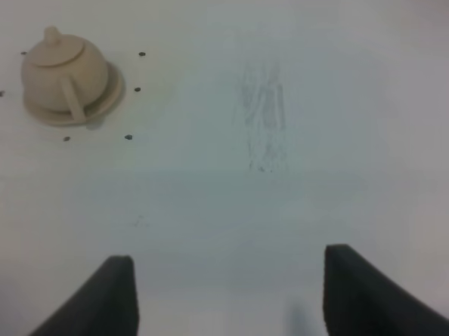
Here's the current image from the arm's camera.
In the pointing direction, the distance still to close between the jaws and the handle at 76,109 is 35 cm.
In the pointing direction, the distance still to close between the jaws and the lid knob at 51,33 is 38 cm.
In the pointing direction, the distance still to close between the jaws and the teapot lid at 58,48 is 36 cm.
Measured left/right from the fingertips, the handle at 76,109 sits 12 cm to the left.
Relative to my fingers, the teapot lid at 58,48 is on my left.
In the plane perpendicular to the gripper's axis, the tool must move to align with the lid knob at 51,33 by 15 cm to the left and 1 cm up.
